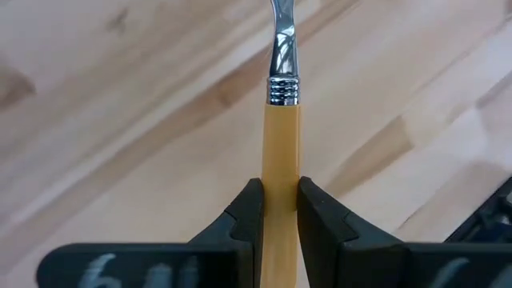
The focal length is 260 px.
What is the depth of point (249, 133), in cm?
16.0
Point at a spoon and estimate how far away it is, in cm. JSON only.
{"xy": [280, 120], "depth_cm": 9.2}
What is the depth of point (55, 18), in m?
0.12
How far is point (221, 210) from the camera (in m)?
0.16
